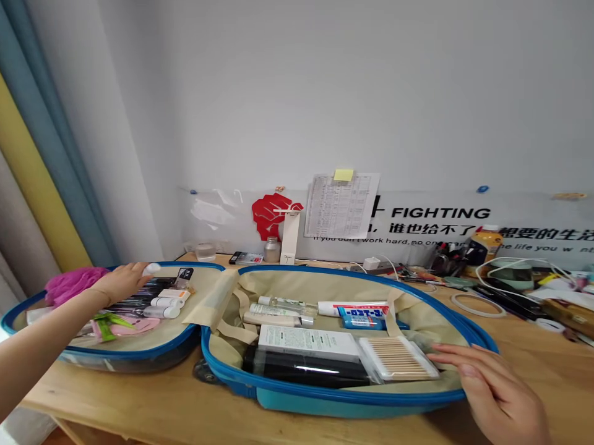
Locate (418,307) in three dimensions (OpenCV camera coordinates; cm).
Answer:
(24.4, 23.2, 45.6)

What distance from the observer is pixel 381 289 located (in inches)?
20.90

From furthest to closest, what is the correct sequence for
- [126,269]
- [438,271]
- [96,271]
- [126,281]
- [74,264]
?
[438,271] > [74,264] > [96,271] > [126,269] > [126,281]

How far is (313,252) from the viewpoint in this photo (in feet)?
2.704

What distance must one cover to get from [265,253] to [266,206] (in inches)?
9.76

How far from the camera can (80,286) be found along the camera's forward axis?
1.173 ft

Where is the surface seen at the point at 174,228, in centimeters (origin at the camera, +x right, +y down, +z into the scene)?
(-49.7, 3.1, 71.7)

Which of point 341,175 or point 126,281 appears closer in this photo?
point 126,281

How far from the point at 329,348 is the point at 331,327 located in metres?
0.093

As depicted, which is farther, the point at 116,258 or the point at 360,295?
the point at 116,258

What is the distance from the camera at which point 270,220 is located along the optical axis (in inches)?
29.95

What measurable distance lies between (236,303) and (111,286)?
0.247 metres

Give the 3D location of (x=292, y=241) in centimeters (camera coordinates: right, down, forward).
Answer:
(-1.9, 9.6, 74.7)

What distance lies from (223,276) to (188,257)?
19.33 inches

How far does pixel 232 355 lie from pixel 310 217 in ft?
1.924

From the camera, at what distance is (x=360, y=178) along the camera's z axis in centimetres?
70.8

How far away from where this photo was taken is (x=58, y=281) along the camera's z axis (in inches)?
14.12

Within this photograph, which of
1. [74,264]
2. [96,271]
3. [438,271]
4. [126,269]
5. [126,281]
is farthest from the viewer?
[438,271]

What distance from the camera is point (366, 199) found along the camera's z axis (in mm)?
733

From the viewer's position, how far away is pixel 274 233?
78.3 centimetres

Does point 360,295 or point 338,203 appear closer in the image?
point 360,295

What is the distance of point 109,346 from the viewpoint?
9.56 inches

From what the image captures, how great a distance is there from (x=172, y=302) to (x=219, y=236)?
1.593ft
